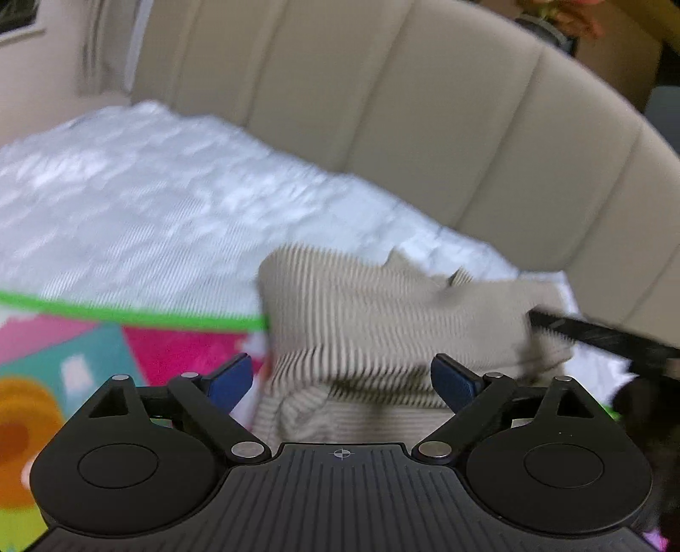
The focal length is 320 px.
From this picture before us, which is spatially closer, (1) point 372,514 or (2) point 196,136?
(1) point 372,514

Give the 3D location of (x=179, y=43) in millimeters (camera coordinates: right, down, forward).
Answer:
(-289, -427, 396)

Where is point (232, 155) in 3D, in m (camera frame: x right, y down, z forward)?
(-0.144, -0.168, 0.385)

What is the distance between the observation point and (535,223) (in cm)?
37.6

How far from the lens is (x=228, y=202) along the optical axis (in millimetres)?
305

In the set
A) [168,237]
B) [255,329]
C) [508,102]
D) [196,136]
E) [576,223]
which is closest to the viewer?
[255,329]

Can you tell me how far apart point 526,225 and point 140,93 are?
2.414 ft

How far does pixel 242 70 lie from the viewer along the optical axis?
0.40 meters

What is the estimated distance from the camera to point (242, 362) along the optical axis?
12.0 centimetres

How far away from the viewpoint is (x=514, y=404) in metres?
0.08

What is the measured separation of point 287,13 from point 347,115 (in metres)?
0.19

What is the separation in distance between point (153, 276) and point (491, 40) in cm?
45.3

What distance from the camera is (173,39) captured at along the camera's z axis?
393 mm

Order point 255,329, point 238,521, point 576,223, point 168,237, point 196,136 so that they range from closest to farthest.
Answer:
1. point 238,521
2. point 255,329
3. point 168,237
4. point 576,223
5. point 196,136

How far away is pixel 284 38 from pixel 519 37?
327 mm

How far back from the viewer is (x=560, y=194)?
0.34 m

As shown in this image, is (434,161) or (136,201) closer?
(136,201)

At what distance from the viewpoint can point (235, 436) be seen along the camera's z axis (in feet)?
0.21

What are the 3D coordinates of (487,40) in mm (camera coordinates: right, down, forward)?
(186, -305, 285)

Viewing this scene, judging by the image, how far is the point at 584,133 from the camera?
29.3 cm

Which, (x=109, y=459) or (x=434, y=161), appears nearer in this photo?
(x=109, y=459)

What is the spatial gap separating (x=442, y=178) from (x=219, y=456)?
16.23 inches

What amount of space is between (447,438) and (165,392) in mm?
80
